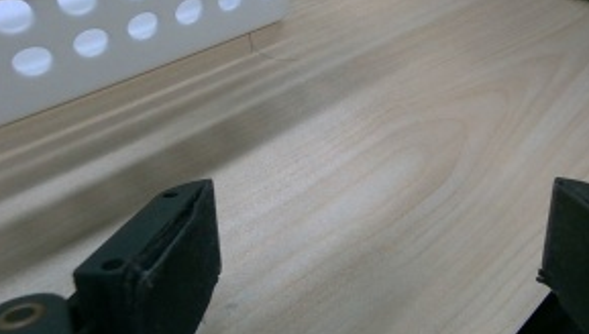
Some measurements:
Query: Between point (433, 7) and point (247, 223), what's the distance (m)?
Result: approximately 0.138 m
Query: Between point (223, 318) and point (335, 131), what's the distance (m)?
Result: approximately 0.071 m
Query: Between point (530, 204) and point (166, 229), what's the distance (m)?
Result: approximately 0.129 m
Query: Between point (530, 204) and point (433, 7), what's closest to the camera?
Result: point (530, 204)
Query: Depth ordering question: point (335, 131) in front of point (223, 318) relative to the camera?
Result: no
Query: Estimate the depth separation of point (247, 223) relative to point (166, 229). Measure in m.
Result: approximately 0.053 m
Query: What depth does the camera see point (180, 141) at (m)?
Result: approximately 0.142 m
